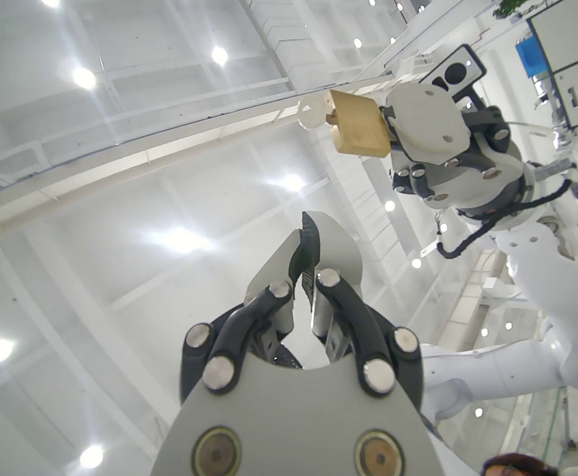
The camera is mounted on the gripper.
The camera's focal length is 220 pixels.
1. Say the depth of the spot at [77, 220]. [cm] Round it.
207 centimeters from the camera.
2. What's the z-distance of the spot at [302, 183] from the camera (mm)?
I'd estimate 3431 millimeters.
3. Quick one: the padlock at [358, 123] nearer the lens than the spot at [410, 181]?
Yes
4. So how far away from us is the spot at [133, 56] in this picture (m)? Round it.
Roughly 2.41 meters from the viewpoint.
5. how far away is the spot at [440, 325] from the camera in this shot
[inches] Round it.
Maybe 166 inches.
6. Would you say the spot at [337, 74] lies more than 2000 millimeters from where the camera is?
Yes
